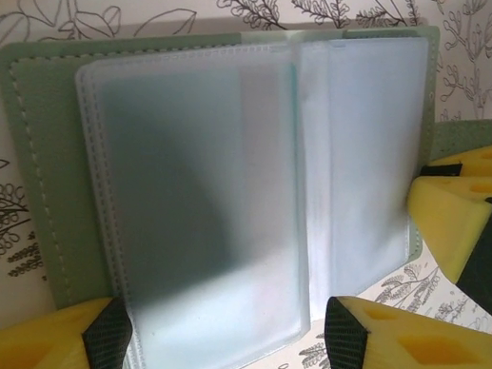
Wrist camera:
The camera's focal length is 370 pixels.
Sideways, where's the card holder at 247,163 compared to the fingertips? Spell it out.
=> Right by six millimetres
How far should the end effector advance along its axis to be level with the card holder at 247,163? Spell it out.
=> Twenty-seven millimetres
